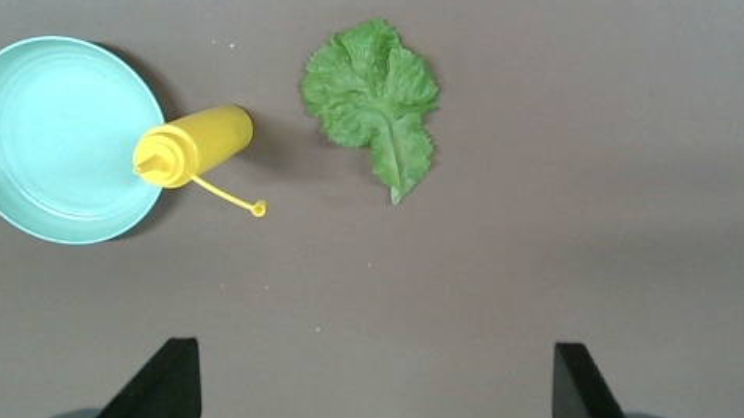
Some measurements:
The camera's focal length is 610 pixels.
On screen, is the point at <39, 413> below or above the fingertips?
Below
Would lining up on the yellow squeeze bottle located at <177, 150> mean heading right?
No
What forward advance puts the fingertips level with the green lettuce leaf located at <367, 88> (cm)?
40.2 cm
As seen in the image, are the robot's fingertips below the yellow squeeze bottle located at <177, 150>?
Yes
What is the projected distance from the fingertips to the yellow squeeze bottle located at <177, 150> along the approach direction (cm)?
27.1 cm
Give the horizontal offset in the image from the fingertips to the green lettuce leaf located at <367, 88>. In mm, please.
35 mm left
